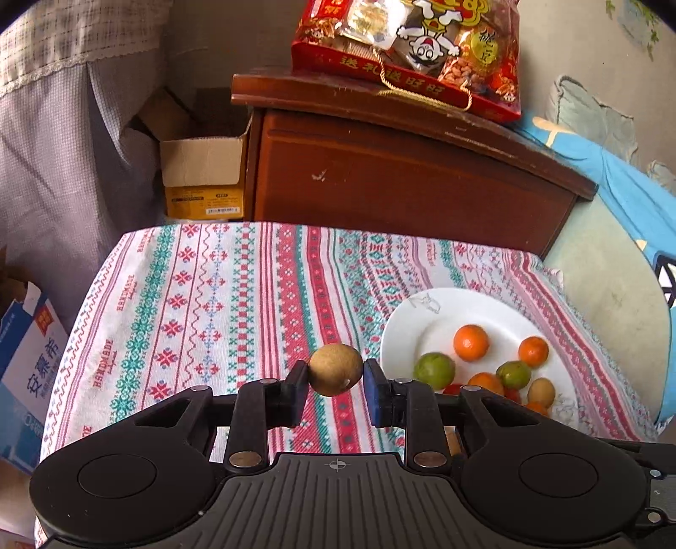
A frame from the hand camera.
Distance of the cloth @ (237, 296) from camera < 6.7 inches? True or false? Answer: false
What is the distance between the surface at (273, 331) and the cloth @ (237, 296), measured point to point? Answer: 1.9 inches
How far does the surface at (273, 331) lie from the point of view of this shot? Answer: 9.7 inches
Figure out whether the surface at (587, 363) or the surface at (209, 352) is nearer the camera. Answer: the surface at (209, 352)
quick q: the surface at (367, 349) under 20 inches from the cam? True or false? Answer: true
